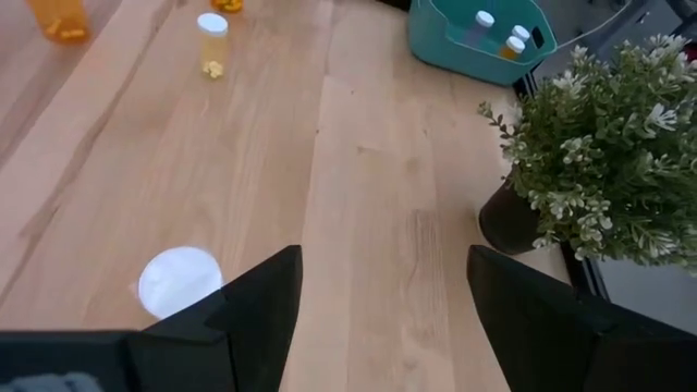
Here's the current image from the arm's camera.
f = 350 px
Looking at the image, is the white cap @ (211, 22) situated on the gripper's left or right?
It's left for the white cap @ (211, 22).
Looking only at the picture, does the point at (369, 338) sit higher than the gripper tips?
No.
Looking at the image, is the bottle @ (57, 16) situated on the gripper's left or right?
It's left for the bottle @ (57, 16).
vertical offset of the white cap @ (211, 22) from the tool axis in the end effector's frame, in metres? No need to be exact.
The gripper should go 0.10 metres up.
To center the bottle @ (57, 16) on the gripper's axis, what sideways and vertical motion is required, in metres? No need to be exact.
Go 0.28 metres left and 0.10 metres up.
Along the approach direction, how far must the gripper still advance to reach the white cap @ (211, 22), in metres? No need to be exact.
0.27 metres ahead.
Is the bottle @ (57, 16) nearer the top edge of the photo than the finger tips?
Yes.
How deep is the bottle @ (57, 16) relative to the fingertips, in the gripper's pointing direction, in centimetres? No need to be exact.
The bottle @ (57, 16) is 26 centimetres ahead.
